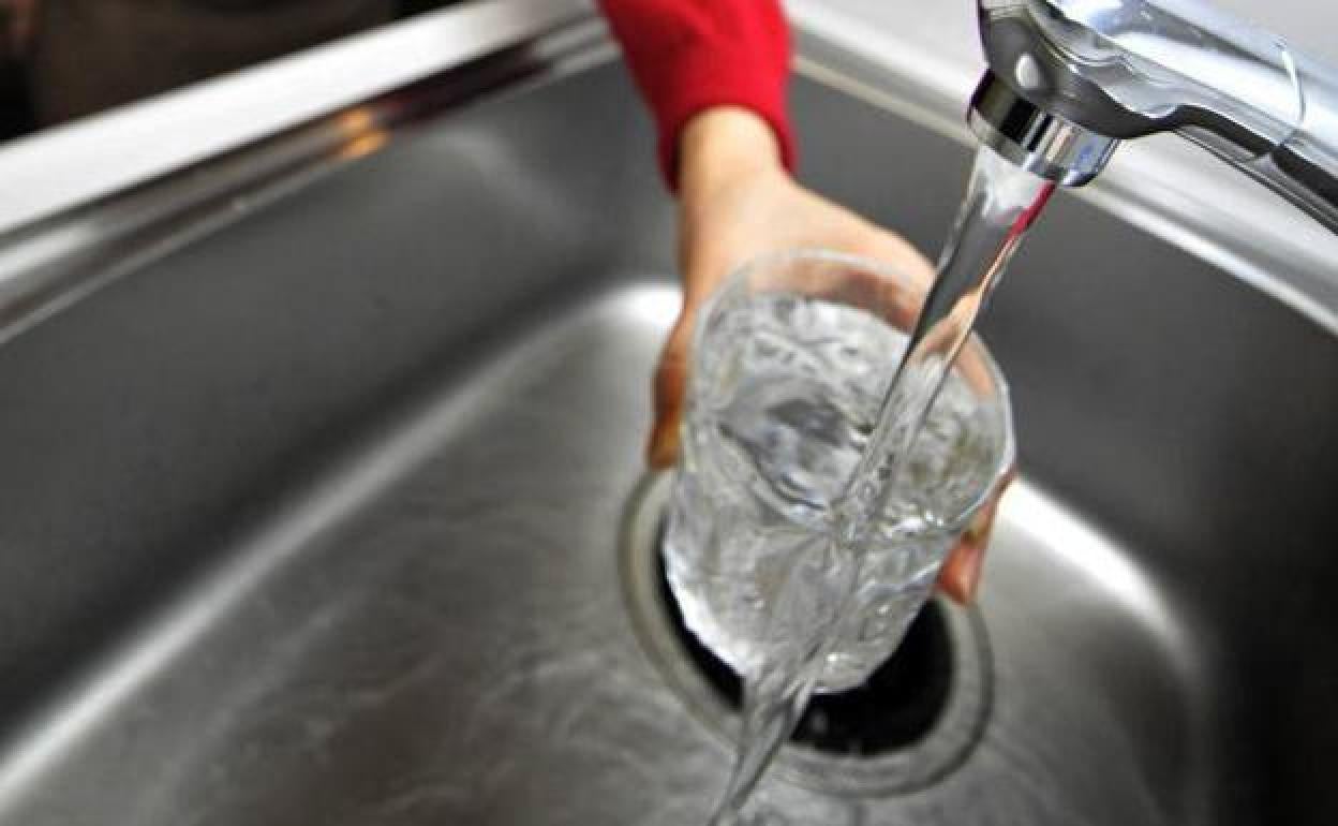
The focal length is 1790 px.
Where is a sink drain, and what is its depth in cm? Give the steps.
Position in the image: (842, 723)
Edges: (625, 592), (972, 745)
Apparent size = √((972 - 625)² + (745 - 592)²) = 379 px
Actual size ≈ 10.1 cm
Depth = focal length · actual size / apparent size = 1790 · 10.1 / 379 = 47.7 cm
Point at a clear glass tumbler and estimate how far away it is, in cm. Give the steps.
Position in the image: (808, 455)
Edges: (756, 673), (848, 259)
Apparent size = √((848 - 756)² + (673 - 259)²) = 424 px
Actual size ≈ 10.9 cm
Depth = focal length · actual size / apparent size = 1790 · 10.9 / 424 = 46.0 cm
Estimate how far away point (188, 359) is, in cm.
44.8
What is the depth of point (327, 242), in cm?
47.1
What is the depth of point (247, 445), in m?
0.481
